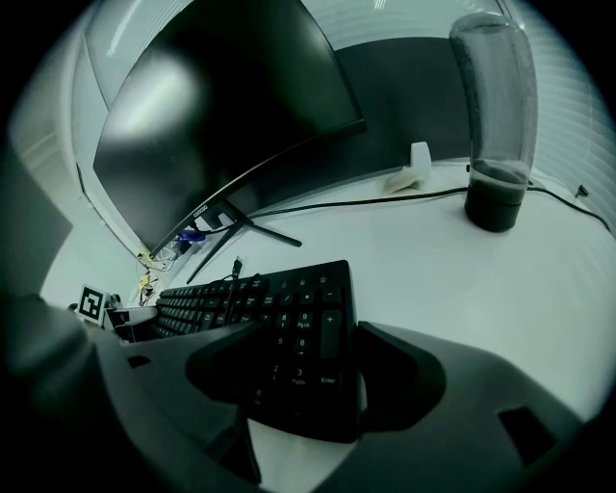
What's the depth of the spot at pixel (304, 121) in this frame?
~15.4 cm
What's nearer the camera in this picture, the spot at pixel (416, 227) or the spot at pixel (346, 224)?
The spot at pixel (416, 227)
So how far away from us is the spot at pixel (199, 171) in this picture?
~19.3 cm
